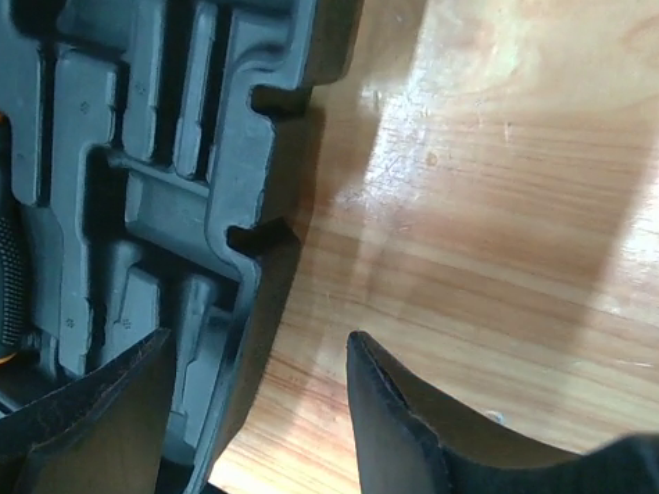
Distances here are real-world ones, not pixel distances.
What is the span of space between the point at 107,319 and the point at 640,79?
0.530 feet

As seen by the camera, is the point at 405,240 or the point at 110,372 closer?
the point at 110,372

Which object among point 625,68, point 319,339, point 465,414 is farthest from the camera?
point 319,339

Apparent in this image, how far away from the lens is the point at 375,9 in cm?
13.6

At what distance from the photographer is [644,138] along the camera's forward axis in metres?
0.120

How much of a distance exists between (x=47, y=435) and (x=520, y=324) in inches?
4.40

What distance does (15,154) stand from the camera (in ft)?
0.554

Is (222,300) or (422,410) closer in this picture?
(422,410)

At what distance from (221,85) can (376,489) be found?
99mm

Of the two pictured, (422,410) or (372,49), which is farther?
(372,49)

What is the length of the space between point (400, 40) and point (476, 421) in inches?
3.63

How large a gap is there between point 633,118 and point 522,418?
78 mm

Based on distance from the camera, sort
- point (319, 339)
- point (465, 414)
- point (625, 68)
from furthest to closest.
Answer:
point (319, 339), point (625, 68), point (465, 414)

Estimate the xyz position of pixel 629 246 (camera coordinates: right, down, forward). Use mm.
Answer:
(67, 0, 126)

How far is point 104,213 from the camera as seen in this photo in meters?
0.167

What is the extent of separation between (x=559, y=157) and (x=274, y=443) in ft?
0.419

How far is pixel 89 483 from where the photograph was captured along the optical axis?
0.080 meters

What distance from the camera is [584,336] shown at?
0.135 metres

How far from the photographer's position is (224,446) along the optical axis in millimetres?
168

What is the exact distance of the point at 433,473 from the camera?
68 mm

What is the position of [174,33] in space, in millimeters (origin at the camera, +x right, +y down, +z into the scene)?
(-40, -54, 136)

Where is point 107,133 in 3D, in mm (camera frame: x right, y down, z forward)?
(-63, -32, 150)

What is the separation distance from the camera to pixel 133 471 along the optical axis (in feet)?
0.343
